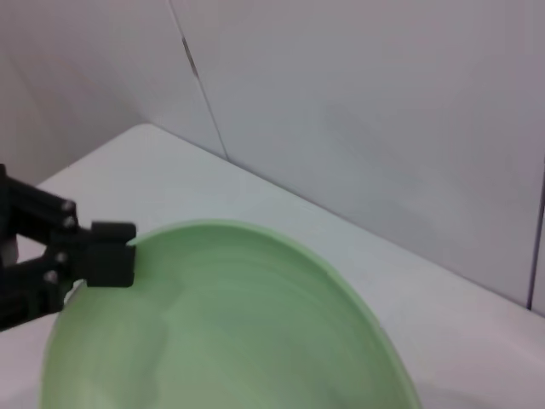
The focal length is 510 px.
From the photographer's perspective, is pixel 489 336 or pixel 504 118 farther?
pixel 489 336

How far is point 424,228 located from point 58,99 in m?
0.909

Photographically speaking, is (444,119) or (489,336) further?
(489,336)

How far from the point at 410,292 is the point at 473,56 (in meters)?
0.217

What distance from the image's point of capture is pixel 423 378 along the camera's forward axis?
391mm

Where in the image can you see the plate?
(229, 324)

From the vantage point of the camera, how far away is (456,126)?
13.82 inches

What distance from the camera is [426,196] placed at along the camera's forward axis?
1.371 feet

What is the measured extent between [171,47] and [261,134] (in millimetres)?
150

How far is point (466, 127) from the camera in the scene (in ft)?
1.135

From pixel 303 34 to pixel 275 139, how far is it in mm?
149

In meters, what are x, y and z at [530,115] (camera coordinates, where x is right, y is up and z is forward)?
(0.148, 0.053, 0.305)

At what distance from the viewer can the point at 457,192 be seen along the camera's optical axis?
38.9cm

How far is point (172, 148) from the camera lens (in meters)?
0.727

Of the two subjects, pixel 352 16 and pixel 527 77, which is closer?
pixel 527 77

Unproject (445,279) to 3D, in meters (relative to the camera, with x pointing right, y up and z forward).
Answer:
(0.146, -0.064, 0.453)

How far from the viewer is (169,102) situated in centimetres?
69.5

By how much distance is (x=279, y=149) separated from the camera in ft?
1.810
